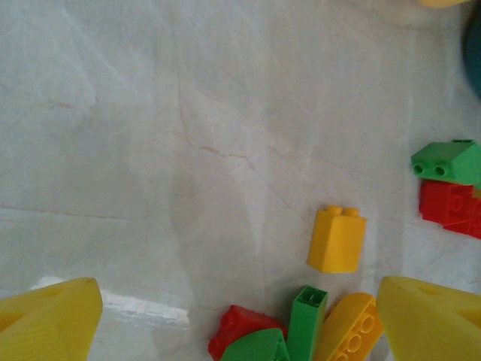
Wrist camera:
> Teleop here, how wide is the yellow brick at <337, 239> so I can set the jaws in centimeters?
Roughly 3.5 cm.
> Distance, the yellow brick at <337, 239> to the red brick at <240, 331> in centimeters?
It comes to 8.2 cm.
